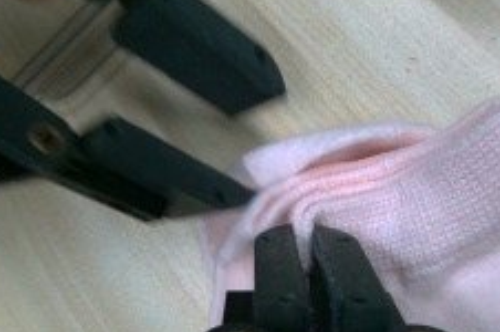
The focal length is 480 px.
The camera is 13.3 cm above the table.
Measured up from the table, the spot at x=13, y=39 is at 0.0 cm.
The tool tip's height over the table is 2.2 cm.
